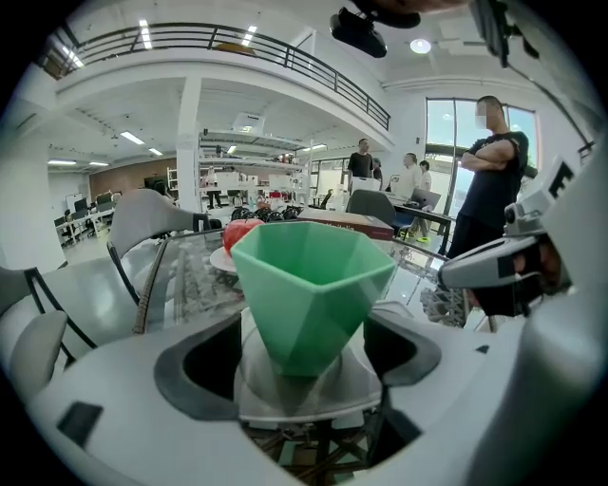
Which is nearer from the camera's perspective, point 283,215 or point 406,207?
point 406,207

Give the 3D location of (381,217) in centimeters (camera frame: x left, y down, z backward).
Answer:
(-66.7, -22.6, -113.2)

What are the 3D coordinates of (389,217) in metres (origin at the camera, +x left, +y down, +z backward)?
(-0.719, -0.222, -1.095)

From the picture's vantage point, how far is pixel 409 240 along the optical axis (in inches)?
108.69

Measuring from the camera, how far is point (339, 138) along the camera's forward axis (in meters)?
3.939

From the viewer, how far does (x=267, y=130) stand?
11.762 ft

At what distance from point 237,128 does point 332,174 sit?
15.174 ft

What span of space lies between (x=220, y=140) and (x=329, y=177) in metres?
4.759

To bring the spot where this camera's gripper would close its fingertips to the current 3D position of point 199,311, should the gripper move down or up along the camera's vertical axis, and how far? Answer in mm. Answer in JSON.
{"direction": "down", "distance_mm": 30}

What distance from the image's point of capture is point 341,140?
407.9 cm

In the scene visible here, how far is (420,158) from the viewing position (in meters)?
3.213

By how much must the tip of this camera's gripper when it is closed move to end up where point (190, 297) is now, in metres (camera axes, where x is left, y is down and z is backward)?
(0.163, 0.020, -0.052)

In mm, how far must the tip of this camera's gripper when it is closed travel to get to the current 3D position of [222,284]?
157

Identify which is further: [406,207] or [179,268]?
[406,207]

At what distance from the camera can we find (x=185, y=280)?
7.45 inches

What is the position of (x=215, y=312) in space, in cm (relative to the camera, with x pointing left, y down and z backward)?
(10.6, 8.3, -14.8)

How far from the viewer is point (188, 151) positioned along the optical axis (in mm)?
1375

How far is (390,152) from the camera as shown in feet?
12.326

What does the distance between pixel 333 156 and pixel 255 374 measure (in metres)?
6.599

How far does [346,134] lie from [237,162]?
343.7 centimetres

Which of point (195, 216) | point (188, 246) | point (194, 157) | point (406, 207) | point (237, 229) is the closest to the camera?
point (237, 229)

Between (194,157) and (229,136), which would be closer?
(194,157)

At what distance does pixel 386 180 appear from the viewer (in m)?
4.099

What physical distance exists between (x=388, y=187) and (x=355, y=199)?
12.259 ft

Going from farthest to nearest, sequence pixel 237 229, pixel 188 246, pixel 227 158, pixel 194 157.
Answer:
1. pixel 227 158
2. pixel 194 157
3. pixel 188 246
4. pixel 237 229

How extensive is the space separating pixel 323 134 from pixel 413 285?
16.224 ft

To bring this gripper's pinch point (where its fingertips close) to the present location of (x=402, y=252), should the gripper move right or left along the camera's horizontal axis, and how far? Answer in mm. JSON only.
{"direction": "right", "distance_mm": 275}
